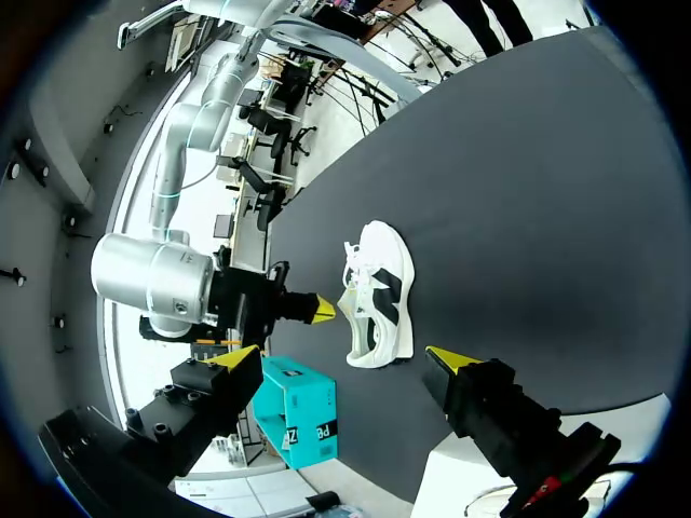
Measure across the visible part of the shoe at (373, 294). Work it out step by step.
True size ≈ 12.1 cm
Edge pixels: (343, 294), (407, 295)
Apparent size = √((407 - 343)² + (295 - 294)²) = 64 px
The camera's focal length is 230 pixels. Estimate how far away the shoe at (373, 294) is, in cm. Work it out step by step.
Depth = focal length · true size / apparent size = 230 · 12.1 / 64 = 43.5 cm
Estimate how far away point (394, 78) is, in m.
0.695
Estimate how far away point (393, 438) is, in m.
0.391
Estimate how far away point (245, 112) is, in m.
2.540
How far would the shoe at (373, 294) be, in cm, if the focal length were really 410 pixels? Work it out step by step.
Depth = focal length · true size / apparent size = 410 · 12.1 / 64 = 77.5 cm
